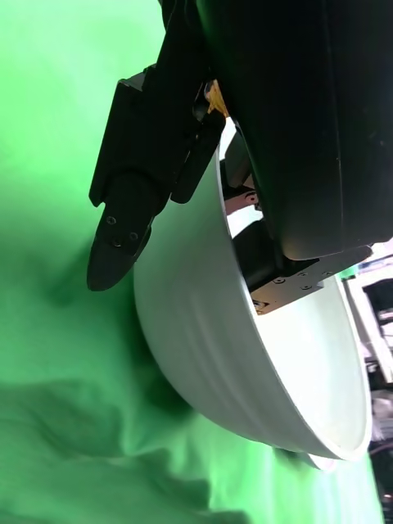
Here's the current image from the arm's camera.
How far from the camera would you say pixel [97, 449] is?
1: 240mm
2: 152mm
2
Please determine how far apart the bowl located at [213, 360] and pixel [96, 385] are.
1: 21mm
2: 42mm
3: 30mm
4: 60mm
4
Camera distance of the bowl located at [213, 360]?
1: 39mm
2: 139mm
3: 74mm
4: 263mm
2
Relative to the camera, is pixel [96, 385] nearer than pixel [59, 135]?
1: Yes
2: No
1
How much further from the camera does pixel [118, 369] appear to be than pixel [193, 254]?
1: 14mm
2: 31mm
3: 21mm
2
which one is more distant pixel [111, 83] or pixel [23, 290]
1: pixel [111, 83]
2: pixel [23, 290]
1
